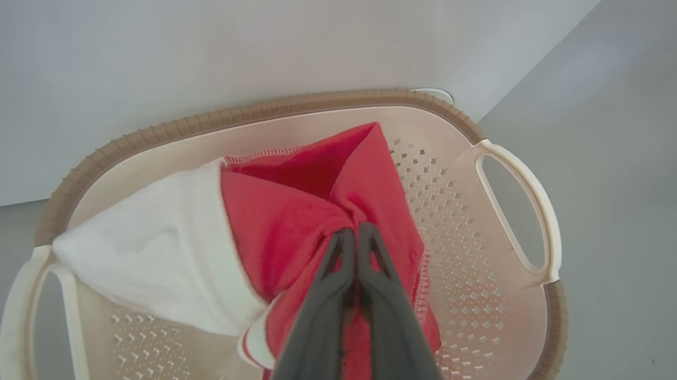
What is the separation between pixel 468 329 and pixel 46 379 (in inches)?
13.42

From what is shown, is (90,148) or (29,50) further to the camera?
(90,148)

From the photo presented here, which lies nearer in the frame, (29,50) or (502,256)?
(29,50)

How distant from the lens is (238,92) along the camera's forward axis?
182 mm

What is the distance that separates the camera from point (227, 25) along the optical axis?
5.41 inches

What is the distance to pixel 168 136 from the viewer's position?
19.4 cm

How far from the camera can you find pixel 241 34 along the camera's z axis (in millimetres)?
143

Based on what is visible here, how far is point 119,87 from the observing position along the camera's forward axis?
15.6cm

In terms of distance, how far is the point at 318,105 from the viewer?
0.205m

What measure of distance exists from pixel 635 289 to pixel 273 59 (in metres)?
0.505

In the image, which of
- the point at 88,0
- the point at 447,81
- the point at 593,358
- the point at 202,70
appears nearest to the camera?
the point at 88,0

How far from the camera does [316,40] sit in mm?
158

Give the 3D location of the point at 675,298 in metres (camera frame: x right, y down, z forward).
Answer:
(0.451, 0.147, 0.370)

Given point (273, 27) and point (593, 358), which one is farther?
point (593, 358)

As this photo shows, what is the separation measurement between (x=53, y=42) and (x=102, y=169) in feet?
0.260

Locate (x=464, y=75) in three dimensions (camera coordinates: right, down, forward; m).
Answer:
(0.093, -0.085, 0.220)

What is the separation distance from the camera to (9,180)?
0.205 m

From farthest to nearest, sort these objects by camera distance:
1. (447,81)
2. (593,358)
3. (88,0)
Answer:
(593,358)
(447,81)
(88,0)

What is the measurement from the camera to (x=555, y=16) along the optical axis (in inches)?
7.04

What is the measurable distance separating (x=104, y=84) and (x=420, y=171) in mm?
210

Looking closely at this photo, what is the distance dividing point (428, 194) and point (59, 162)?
0.263 meters

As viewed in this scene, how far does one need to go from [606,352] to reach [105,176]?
1.668 ft

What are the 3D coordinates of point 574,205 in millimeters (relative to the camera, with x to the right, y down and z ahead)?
(322, 22, 398)
